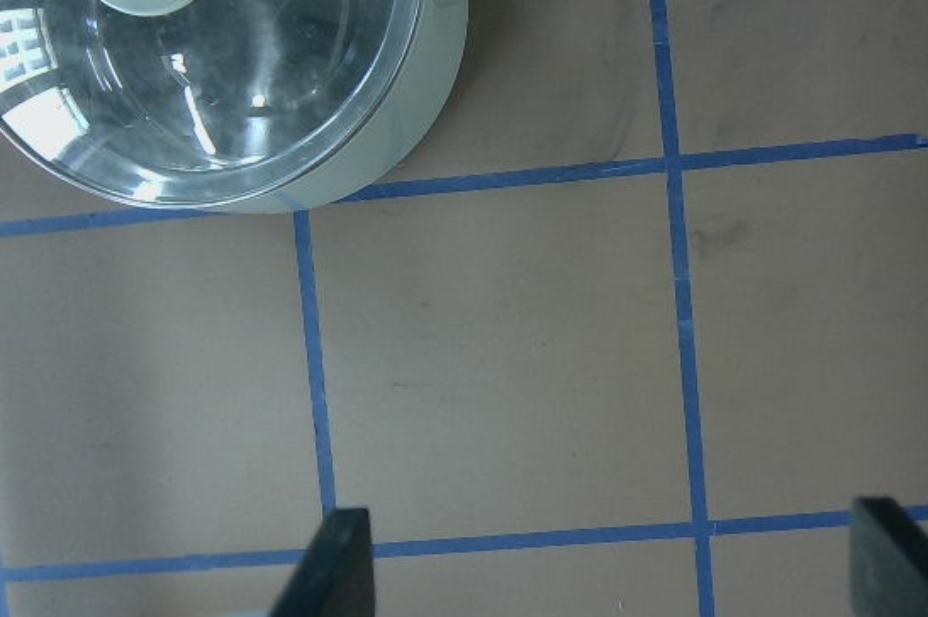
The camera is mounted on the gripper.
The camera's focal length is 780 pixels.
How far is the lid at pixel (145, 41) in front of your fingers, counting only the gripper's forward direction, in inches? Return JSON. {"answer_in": 11.8}
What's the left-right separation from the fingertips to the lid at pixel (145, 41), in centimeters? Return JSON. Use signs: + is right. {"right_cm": -24.1}
